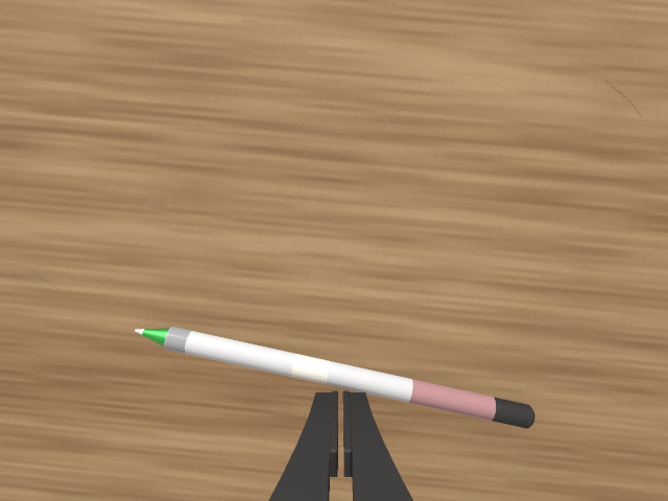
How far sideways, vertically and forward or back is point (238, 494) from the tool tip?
Travel 3.4 cm to the left, 3.7 cm down and 0.6 cm forward.

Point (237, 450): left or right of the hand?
From what I can see, left.

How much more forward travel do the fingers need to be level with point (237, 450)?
0.6 cm.

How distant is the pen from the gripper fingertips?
Something like 0.9 cm.

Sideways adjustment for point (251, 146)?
Estimate: 2.6 cm to the left.

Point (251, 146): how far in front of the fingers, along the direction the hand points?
Around 0.6 cm forward.

